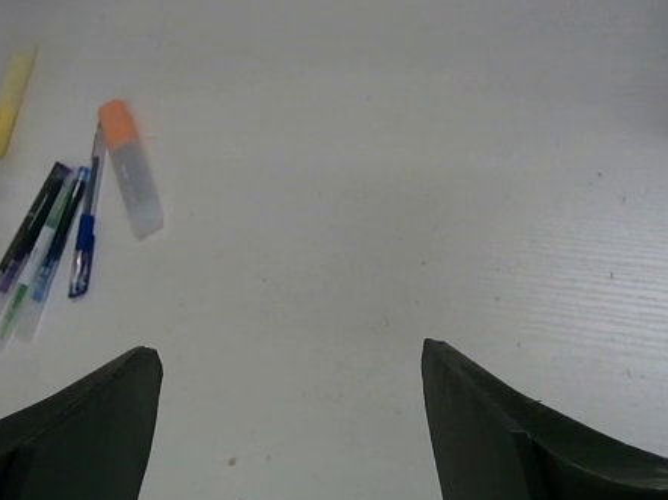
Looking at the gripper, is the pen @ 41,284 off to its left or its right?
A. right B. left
B.

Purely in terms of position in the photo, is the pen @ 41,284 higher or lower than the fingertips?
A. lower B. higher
B.

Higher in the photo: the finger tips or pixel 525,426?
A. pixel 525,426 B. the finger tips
B.

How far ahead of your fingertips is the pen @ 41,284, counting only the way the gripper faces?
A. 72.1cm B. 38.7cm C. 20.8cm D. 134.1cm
C.

